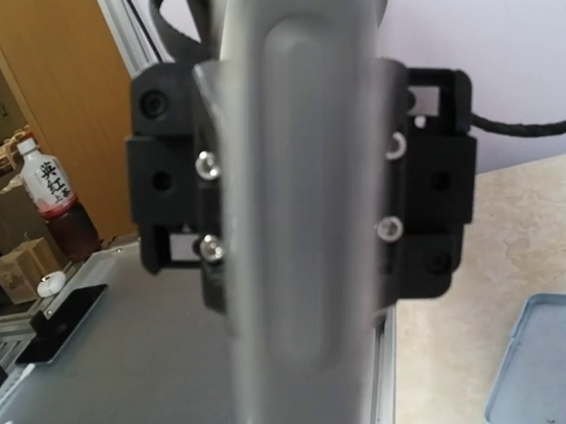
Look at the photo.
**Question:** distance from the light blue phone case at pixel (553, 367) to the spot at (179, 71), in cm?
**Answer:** 36.8

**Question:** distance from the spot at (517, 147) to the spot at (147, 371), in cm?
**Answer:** 55.9

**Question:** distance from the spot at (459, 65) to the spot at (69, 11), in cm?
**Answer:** 110.2

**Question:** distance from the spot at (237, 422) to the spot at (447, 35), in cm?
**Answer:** 52.7

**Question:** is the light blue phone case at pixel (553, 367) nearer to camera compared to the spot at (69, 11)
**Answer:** Yes.

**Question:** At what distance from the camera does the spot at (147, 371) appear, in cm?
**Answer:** 54.6

